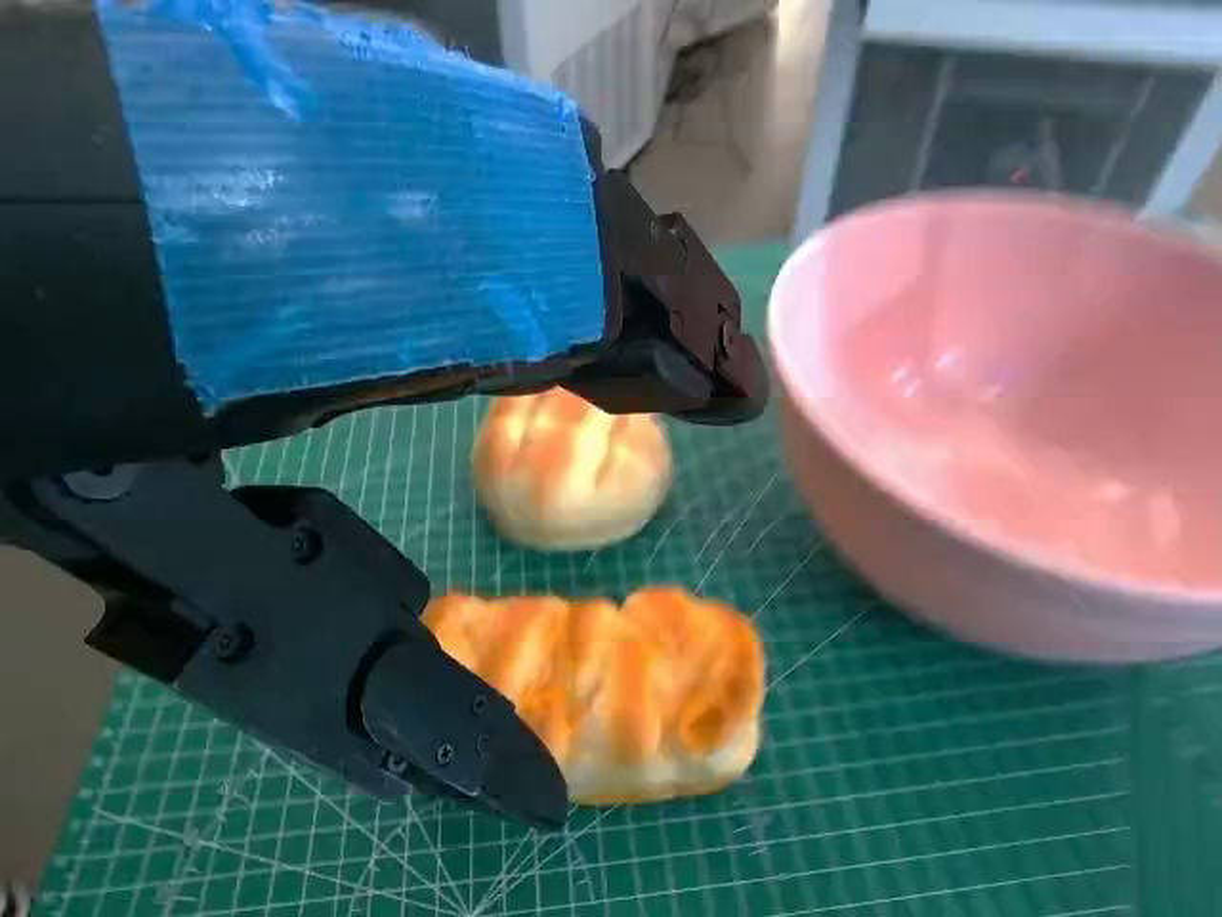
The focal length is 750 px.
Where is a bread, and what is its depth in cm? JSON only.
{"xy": [642, 692], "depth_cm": 21.1}
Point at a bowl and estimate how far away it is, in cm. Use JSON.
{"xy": [999, 362], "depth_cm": 32.1}
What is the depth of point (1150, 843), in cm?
22.0
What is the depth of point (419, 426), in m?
0.35
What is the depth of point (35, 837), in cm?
23.1
